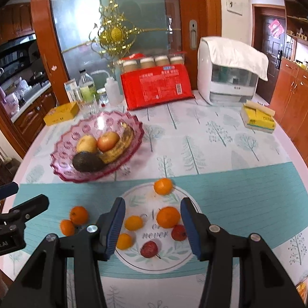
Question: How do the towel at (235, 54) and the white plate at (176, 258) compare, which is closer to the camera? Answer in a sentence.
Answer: Of the towel at (235, 54) and the white plate at (176, 258), the lower depth value goes to the white plate.

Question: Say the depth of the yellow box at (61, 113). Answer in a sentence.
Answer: The camera sees the yellow box at (61, 113) at a depth of 565 mm.

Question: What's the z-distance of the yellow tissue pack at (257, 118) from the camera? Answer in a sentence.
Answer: Along the camera's viewing axis, the yellow tissue pack at (257, 118) is 418 mm out.

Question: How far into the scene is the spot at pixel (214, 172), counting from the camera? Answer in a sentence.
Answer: Measured from the camera, the spot at pixel (214, 172) is 345 mm away.

